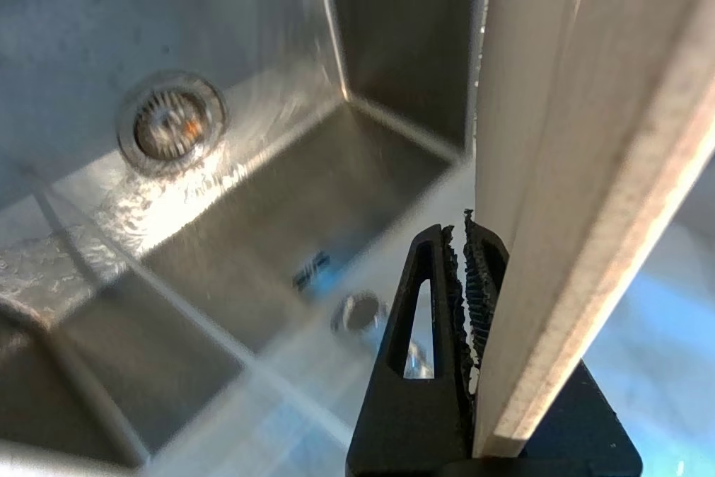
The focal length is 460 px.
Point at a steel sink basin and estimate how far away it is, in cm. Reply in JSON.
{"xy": [119, 253], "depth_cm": 50.9}
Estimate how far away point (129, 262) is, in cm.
52.3
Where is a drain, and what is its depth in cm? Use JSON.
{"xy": [172, 121], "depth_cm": 48.1}
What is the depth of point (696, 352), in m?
0.572
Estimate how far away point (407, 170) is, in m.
0.603
